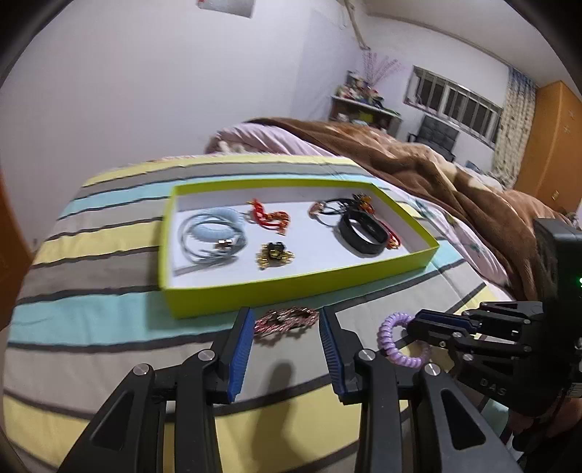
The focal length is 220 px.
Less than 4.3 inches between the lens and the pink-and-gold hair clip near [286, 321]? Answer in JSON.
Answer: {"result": false}
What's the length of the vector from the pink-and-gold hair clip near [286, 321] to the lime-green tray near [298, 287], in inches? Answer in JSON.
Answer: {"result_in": 1.1}
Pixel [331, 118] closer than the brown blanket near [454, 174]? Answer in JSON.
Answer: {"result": false}
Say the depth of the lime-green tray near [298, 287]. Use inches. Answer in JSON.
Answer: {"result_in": 6.3}
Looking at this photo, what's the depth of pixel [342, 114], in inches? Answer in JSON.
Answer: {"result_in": 83.0}
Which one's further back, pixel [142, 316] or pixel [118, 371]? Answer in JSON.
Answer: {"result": "pixel [142, 316]"}
